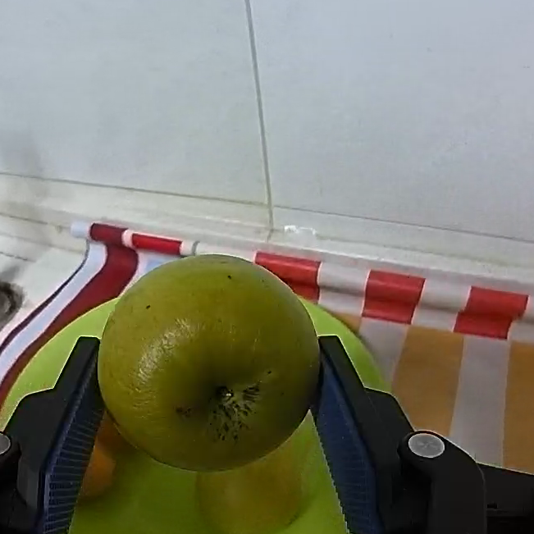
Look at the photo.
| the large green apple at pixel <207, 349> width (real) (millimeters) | 46 |
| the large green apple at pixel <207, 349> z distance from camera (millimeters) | 95 |
